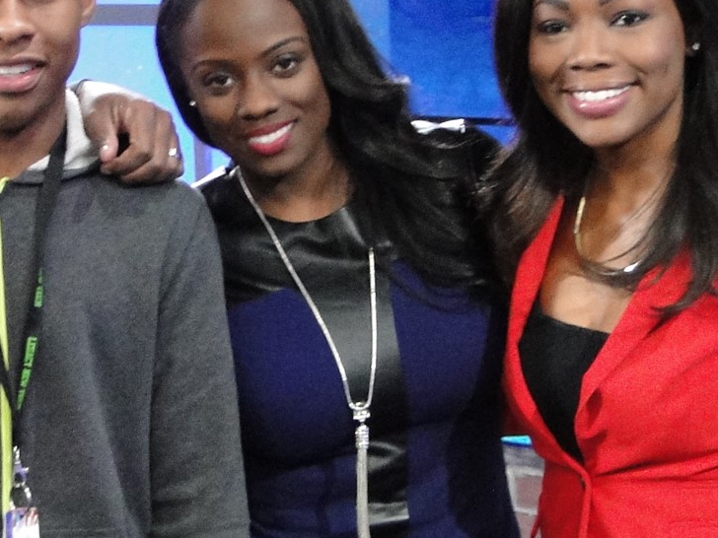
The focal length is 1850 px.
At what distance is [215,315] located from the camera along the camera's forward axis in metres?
1.97

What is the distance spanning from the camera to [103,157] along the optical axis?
1.94m

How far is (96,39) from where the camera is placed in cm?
571

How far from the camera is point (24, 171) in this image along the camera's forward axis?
1927 mm

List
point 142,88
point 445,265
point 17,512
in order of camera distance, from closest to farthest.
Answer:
point 17,512 < point 445,265 < point 142,88

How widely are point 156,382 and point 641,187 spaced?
0.62m

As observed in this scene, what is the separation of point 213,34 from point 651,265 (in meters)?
0.56

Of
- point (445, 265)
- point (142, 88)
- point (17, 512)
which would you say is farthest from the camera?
point (142, 88)

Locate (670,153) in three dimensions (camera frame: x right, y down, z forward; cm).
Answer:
(36, -13, 216)

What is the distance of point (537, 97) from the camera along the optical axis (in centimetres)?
222

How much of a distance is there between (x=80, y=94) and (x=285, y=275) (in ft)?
1.04

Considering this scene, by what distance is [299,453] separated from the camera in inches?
82.5

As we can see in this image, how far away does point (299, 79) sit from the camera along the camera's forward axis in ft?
7.01

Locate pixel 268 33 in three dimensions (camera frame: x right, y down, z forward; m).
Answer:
(-0.10, -0.27, 2.12)

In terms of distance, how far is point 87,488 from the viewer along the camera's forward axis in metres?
1.87

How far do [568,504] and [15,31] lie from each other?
81cm

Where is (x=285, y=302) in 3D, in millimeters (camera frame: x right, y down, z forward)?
(-85, 39, 2131)

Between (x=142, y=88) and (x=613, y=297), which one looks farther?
(x=142, y=88)

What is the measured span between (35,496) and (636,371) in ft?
2.14

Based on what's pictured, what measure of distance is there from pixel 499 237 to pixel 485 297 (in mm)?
72

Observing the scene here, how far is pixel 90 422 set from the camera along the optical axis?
188 centimetres

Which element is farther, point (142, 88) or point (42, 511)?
point (142, 88)
